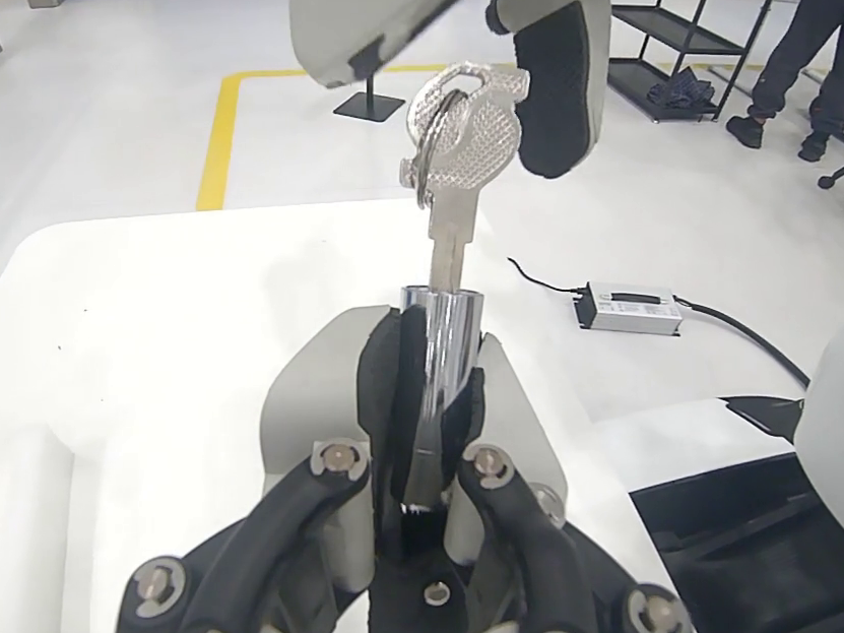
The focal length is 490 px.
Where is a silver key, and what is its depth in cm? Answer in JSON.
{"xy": [467, 135], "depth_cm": 10.6}
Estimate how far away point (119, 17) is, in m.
3.539
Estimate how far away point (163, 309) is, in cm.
52.1
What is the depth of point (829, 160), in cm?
221.7
